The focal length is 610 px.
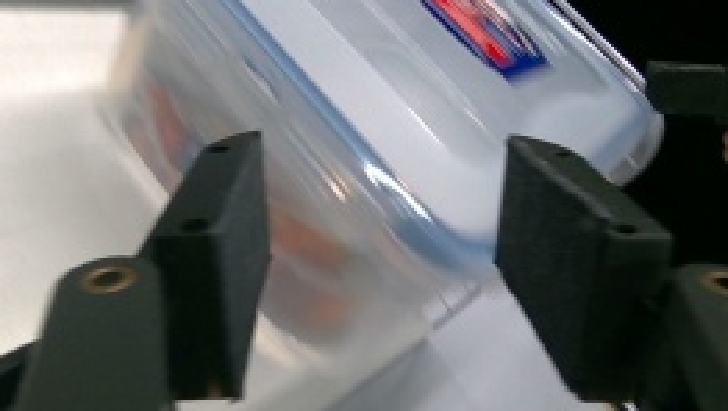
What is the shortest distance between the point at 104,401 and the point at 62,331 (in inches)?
0.55

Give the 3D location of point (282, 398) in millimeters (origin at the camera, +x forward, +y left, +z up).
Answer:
(374, 51, -120)

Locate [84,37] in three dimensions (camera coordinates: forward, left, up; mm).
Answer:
(479, 227, 137)

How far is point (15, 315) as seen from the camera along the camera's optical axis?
31.5 cm

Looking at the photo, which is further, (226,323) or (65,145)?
(65,145)

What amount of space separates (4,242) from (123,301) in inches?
12.61

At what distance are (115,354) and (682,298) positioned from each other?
0.066 m

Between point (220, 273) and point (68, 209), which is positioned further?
point (68, 209)

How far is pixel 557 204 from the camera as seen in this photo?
0.322 ft

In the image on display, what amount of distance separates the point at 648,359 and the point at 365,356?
0.360m

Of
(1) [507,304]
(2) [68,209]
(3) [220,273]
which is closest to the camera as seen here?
(3) [220,273]

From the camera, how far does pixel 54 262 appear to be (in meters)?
0.346

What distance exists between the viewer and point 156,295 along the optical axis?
0.236 ft

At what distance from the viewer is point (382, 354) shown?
1.453 ft

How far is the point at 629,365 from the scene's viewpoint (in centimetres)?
8.8

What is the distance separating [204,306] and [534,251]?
2.28 inches

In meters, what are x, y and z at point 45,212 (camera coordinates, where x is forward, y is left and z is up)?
(0.363, 0.195, -0.004)

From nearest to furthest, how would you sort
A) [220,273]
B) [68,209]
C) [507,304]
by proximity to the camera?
[220,273]
[68,209]
[507,304]

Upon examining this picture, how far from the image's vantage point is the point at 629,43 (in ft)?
3.922

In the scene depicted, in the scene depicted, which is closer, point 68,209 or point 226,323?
point 226,323

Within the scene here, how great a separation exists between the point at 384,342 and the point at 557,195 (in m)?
0.367

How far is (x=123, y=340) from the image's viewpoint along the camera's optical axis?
63mm

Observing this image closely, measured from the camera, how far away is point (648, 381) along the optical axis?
84mm
